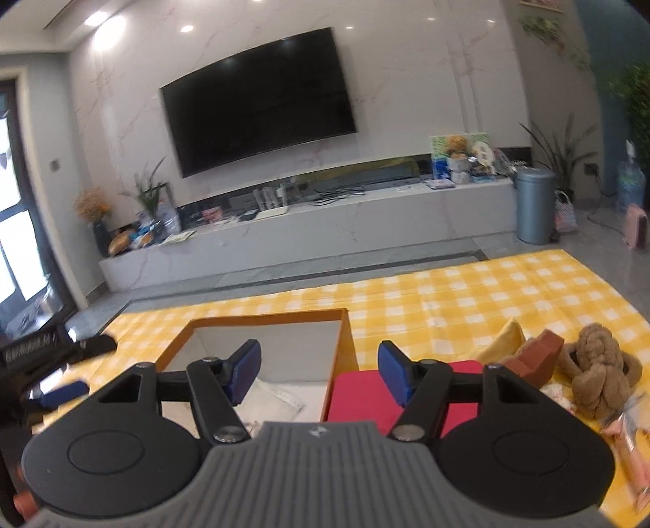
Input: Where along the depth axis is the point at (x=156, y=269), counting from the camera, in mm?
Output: ~1907 mm
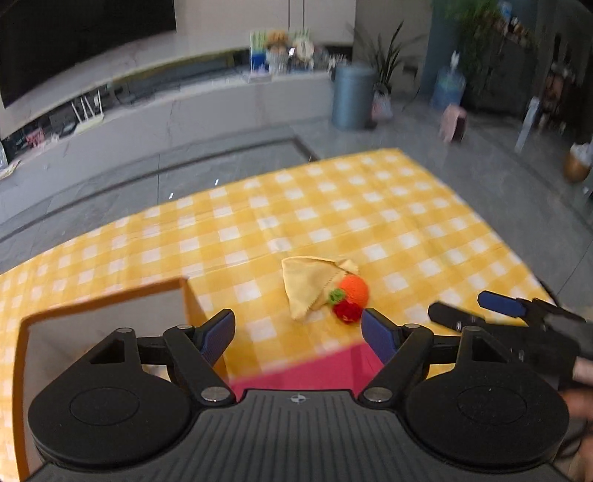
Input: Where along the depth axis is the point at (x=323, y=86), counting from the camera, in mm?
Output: ~1402 mm
